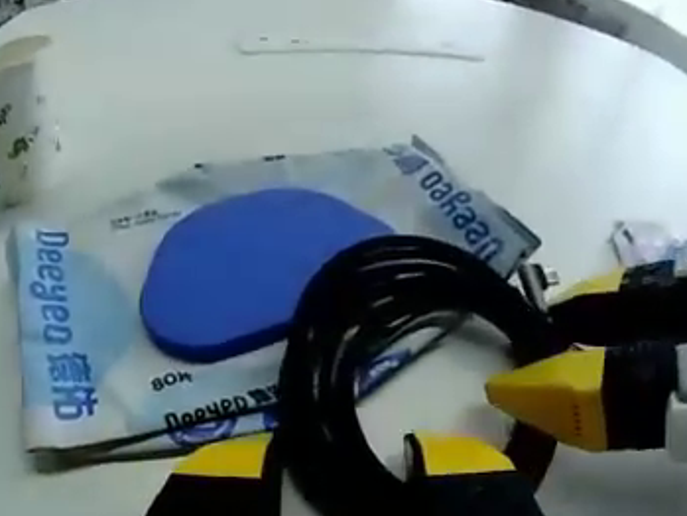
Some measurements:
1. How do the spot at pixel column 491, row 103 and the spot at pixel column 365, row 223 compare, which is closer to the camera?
The spot at pixel column 365, row 223.
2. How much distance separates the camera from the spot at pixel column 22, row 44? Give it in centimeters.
16.3 centimeters.
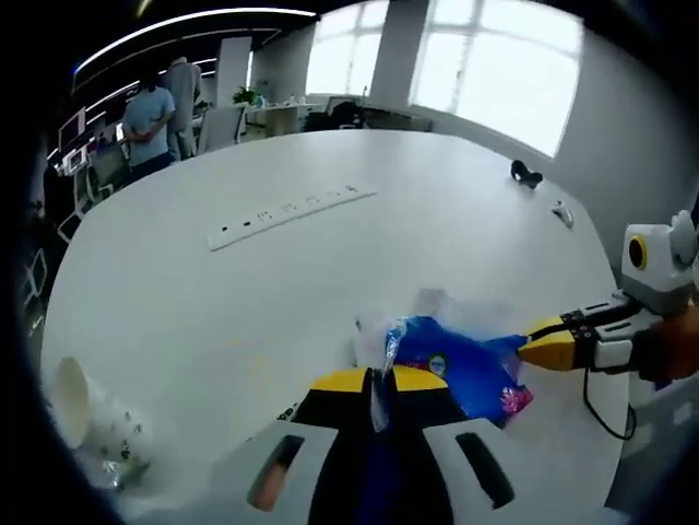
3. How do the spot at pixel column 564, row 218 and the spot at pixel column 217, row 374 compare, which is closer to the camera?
The spot at pixel column 217, row 374.
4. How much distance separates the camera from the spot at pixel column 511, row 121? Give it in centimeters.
159.1 centimeters.
